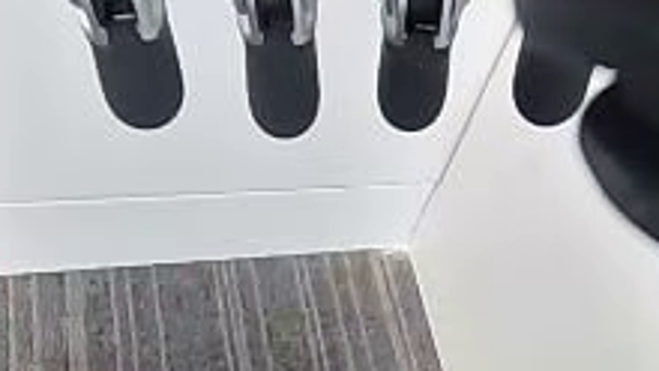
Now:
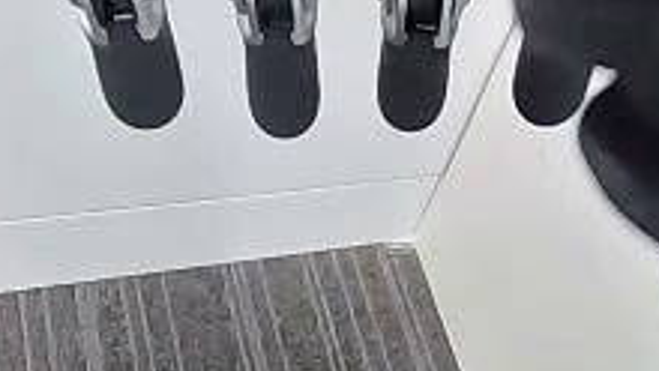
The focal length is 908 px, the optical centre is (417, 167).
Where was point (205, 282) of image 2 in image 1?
[194, 278]
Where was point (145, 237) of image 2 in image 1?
[136, 229]
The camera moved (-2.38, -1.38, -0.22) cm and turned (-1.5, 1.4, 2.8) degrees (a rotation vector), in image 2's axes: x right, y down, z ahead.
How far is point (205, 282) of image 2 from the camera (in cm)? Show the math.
Same point in image 1: (194, 278)
Lens distortion: small
With the camera's turn undone = (194, 278) rotated by (1.5, -1.4, -2.8) degrees = (176, 266)
Disparity in x = 176 - 205 = -29 px
Pixels from centre = 176 - 417 = -241 px
Depth = (focal length * move right - pixels from centre * move ahead) / disparity = (908 * (-2.38) - (-241) * (-0.22)) / (-29) = (-2161.04 - 53.02) / (-29) = -2214.06 / (-29) = 76.3 cm
